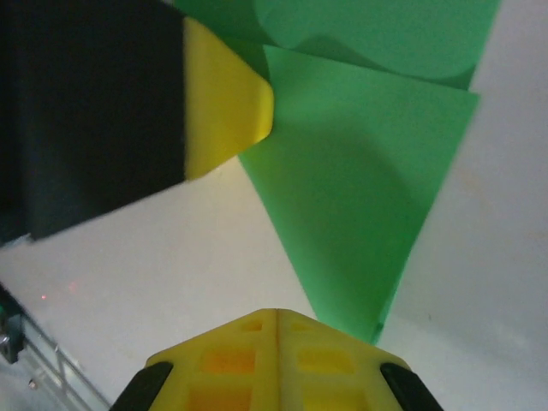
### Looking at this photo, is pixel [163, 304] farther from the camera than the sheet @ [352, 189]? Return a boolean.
True

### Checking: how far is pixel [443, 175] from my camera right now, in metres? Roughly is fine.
0.08 metres.

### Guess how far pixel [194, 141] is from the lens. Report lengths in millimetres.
77 millimetres.

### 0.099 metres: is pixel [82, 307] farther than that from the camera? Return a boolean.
True

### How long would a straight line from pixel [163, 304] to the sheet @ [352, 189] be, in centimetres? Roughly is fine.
12 centimetres.

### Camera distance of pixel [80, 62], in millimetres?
63 millimetres.

